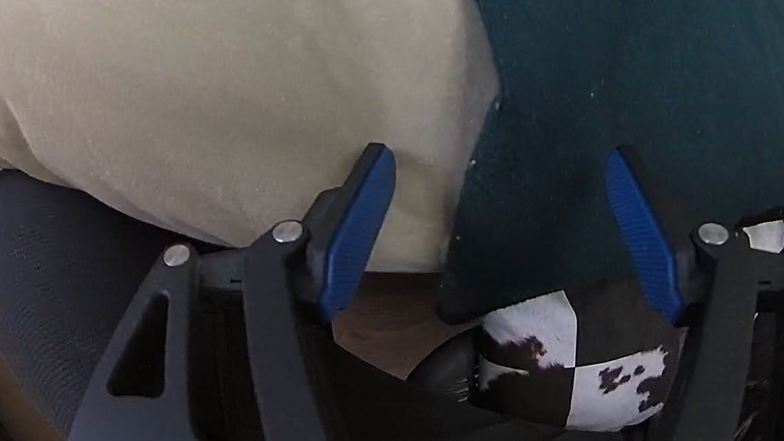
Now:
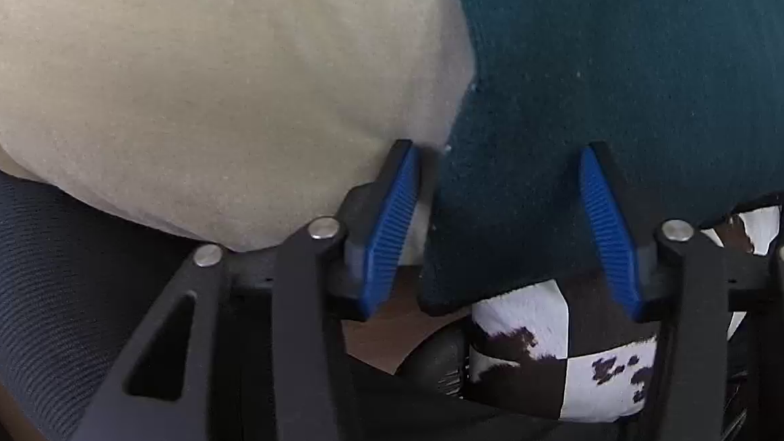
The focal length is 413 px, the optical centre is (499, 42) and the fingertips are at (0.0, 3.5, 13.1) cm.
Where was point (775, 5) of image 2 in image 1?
[779, 25]
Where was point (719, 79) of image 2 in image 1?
[723, 99]
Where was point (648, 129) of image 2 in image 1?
[655, 146]
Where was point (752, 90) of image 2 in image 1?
[755, 108]
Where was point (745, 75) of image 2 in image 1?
[748, 94]
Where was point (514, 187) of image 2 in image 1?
[533, 199]
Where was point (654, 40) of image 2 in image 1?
[661, 62]
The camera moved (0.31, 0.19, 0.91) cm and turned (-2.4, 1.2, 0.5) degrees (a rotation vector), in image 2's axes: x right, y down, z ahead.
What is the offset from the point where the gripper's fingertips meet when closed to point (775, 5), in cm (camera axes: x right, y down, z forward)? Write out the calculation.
Match in image 1: (779, 25)
Lens distortion: too large to triangulate
Estimated depth ≈ 24.2 cm
Right of the camera ≈ 19.4 cm
Down from the camera ≈ -2.6 cm
From the fingertips = (right, down, depth) − fingertips = (19.4, -2.6, 24.2) − (0.0, 3.5, 13.1) = (19.4, -6.1, 11.1) cm
Between the fingers? no
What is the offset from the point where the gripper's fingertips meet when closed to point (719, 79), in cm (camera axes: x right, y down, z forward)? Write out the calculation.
Match in image 1: (723, 99)
Lens distortion: too large to triangulate
Estimated depth ≈ 17.5 cm
Right of the camera ≈ 10.4 cm
Down from the camera ≈ 1.8 cm
From the fingertips = (right, down, depth) − fingertips = (10.4, 1.8, 17.5) − (0.0, 3.5, 13.1) = (10.4, -1.7, 4.4) cm
Between the fingers? no
